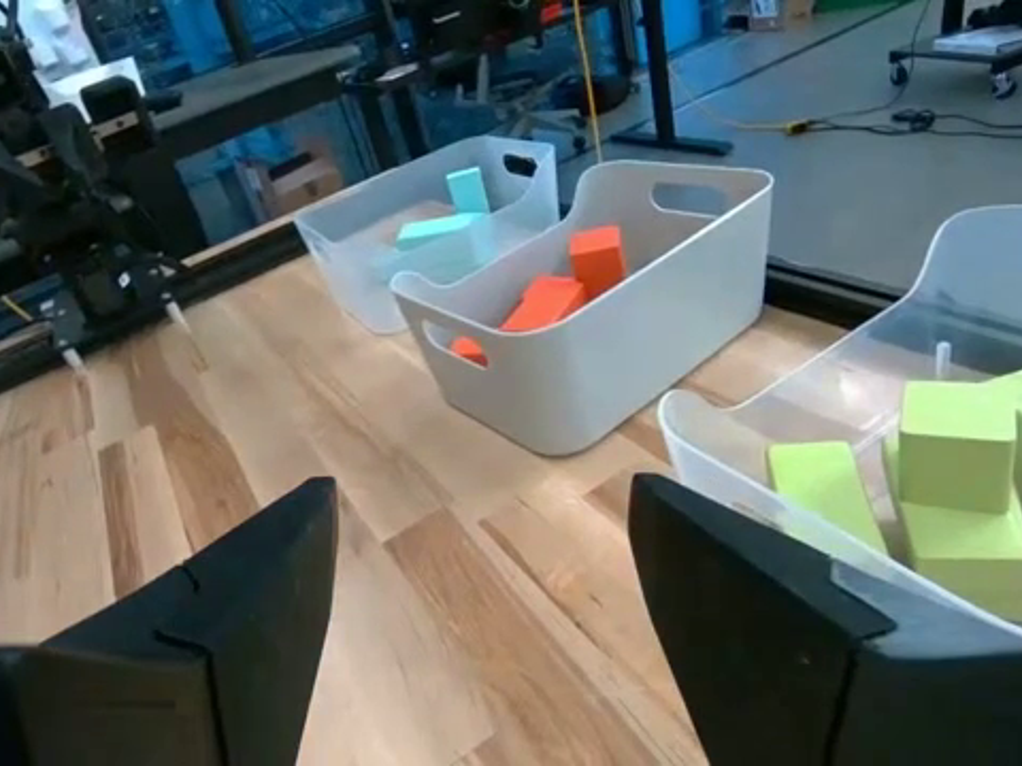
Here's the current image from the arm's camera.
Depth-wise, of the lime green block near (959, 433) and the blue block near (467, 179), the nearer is the lime green block.
